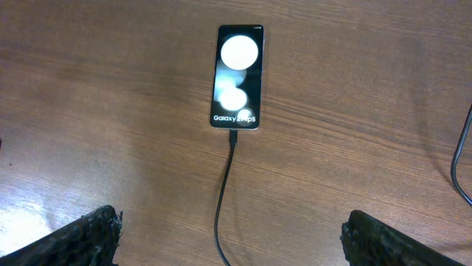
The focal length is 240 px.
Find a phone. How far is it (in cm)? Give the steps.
Pixel: (234, 113)
Edges: (214, 75), (261, 77)
Size in pixels = √((261 - 214)² + (77 - 75)²) = 47 px
Real size ≈ 7.0 cm
Distance from the camera = focal length · real size / size in pixels = 240 · 7.0 / 47 = 35.7 cm
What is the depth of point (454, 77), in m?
0.329
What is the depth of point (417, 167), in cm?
30.8
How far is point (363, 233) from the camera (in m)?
0.083
